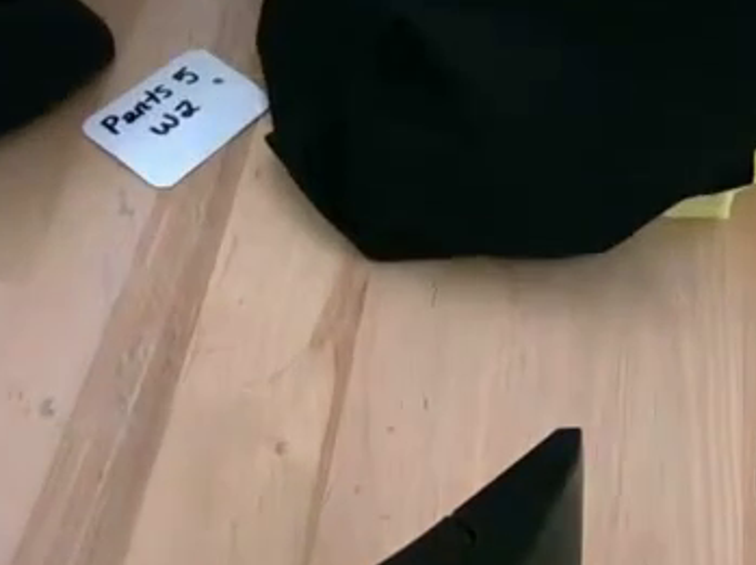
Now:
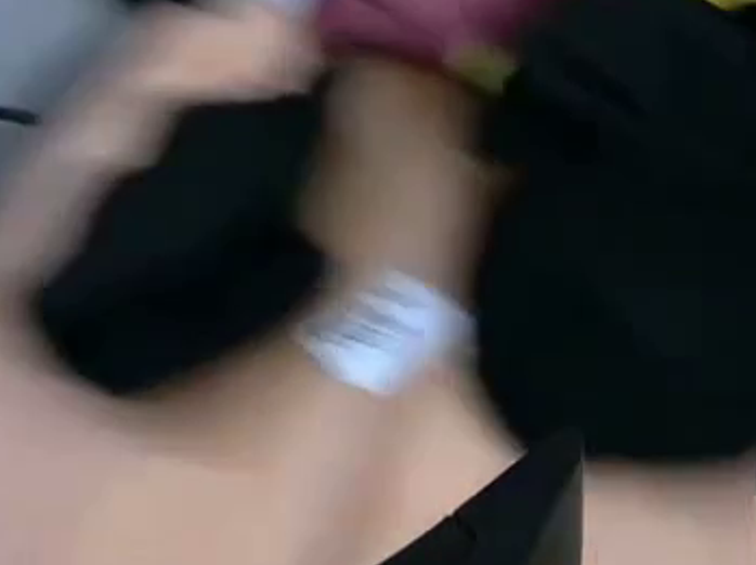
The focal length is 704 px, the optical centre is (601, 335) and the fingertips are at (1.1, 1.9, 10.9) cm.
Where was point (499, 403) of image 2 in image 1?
[311, 194]
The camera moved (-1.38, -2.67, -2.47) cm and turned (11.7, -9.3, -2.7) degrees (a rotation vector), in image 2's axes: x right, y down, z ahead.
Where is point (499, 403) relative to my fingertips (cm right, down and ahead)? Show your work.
Match in image 1: (311, 194)
Lens distortion: small
Without the rotation = (311, 194) rotated by (-11.7, 9.3, 2.7) degrees = (445, 333)
Shift in y = 333 - 403 = -70 px
Pixels from centre = 333 - 335 = -2 px
Depth = (focal length · move down - pixels from centre · move ahead) / shift = (704 · (-2.67) - (-2) · (-2.47)) / (-70) = (-1879.68 - 4.94) / (-70) = -1884.62 / (-70) = 26.9 cm
Right of the camera = (x - centre x) · depth / focal length = (499 - 601) · 26.9 / 704 = -3.9 cm
Down from the camera = (y - centre y) · depth / focal length = (403 - 335) · 26.9 / 704 = 2.6 cm
Offset = (right, down, depth) - fingertips = (-3.9, 2.6, 26.9) - (1.1, 1.9, 10.9) = (-5.0, 0.7, 16.0) cm
Between the fingers? no
